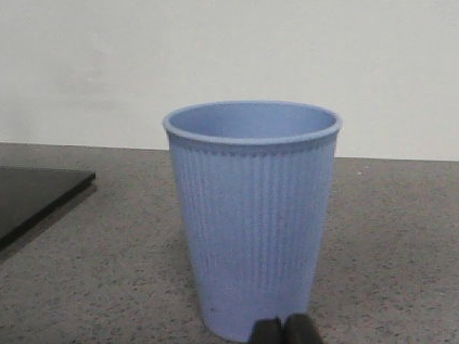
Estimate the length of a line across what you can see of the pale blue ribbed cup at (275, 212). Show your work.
Actual size ≈ 6.7 cm
Opposite edges: (185, 230), (328, 202)
Size in pixels = sqrt((328 - 185)^2 + (230 - 202)^2) = 146 px
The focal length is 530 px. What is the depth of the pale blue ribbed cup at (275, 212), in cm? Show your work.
Depth = focal length * actual size / size in pixels = 530 * 6.7 / 146 = 24.3 cm
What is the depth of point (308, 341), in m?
0.100
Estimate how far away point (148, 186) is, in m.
0.476
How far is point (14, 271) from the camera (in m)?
0.330
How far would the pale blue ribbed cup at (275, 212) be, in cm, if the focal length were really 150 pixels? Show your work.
Depth = focal length * actual size / size in pixels = 150 * 6.7 / 146 = 6.9 cm
